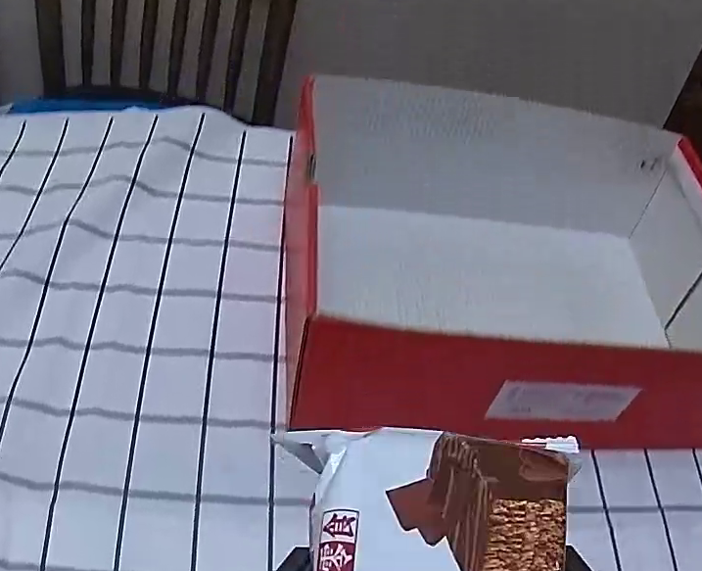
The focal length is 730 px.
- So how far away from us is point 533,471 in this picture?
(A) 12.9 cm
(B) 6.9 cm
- (A) 12.9 cm
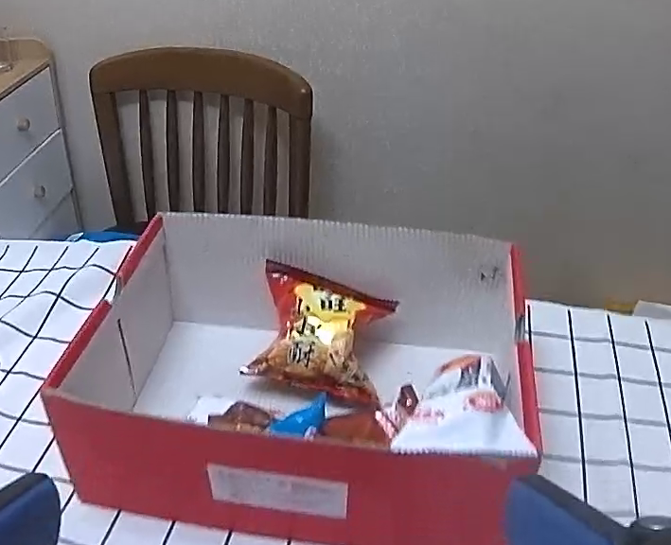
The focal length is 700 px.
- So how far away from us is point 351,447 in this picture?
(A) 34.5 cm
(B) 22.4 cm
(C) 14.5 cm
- (A) 34.5 cm
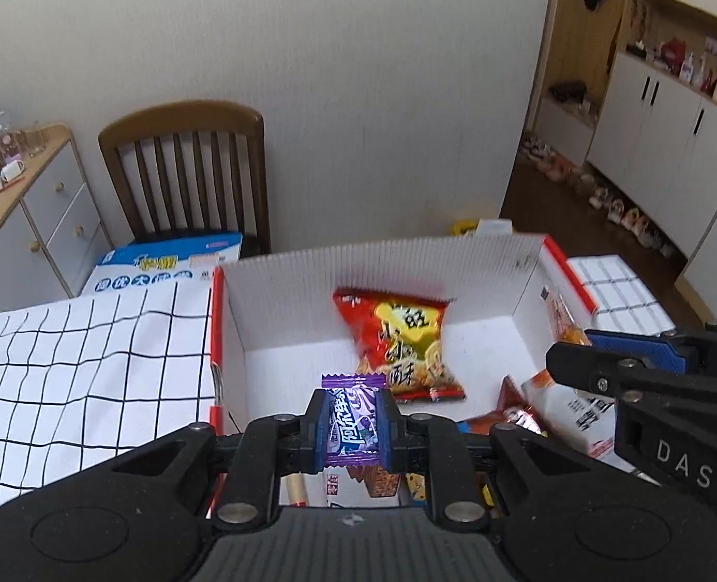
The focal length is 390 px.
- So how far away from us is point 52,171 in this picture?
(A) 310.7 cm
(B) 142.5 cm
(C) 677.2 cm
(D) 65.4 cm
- (D) 65.4 cm
